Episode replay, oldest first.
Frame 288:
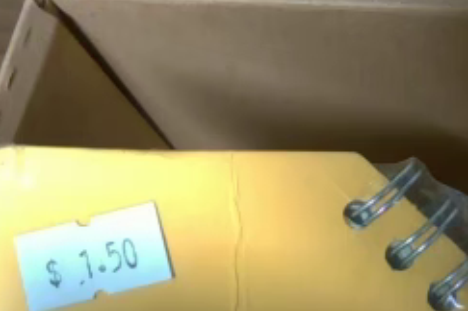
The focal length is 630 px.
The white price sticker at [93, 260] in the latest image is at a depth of 3.5 in.
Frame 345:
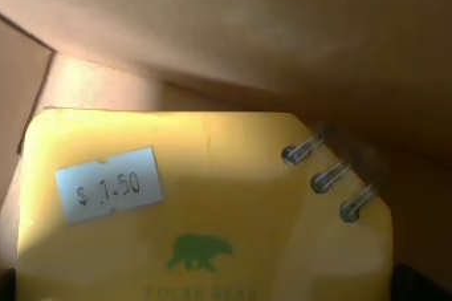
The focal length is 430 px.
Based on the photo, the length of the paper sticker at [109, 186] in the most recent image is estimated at 0.8 in.
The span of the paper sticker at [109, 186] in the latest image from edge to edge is 0.4 in.
